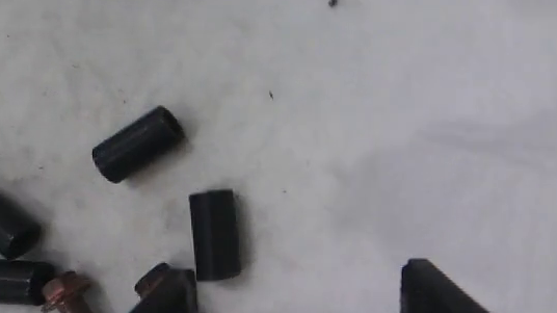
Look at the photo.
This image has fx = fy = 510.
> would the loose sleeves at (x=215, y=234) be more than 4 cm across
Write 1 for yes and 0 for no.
0
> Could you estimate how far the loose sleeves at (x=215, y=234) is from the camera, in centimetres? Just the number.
19.2
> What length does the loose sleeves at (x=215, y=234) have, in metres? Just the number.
0.033
